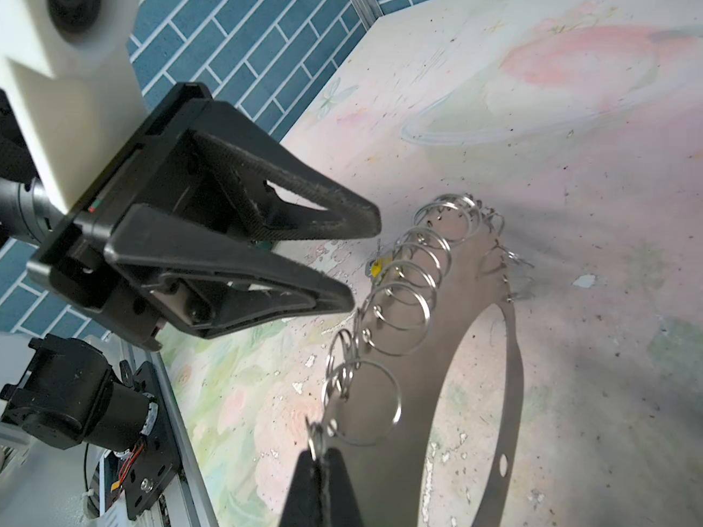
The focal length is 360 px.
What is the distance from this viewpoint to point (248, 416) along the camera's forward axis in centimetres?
34.8

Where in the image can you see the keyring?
(404, 307)

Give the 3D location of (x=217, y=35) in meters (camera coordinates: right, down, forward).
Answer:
(-0.240, -0.379, 0.623)

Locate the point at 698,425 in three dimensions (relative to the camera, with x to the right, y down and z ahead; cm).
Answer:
(16.3, 7.1, 19.0)

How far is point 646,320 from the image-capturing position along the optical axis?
0.737 feet

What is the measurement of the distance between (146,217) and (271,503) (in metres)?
0.262

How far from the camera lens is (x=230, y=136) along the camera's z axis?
12.8 centimetres

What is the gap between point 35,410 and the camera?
30.8 cm

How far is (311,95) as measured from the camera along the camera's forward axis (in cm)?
76.4

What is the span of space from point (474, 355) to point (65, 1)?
26.6cm

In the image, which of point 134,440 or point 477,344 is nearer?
point 477,344

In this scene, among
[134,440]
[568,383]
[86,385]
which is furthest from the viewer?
[134,440]

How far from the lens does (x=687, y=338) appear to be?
8.29 inches

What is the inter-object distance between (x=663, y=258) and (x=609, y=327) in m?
0.052

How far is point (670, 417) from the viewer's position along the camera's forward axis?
19.7 cm

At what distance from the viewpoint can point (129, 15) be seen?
0.083 m

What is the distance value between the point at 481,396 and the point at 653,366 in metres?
0.090

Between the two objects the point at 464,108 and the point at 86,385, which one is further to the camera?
the point at 464,108
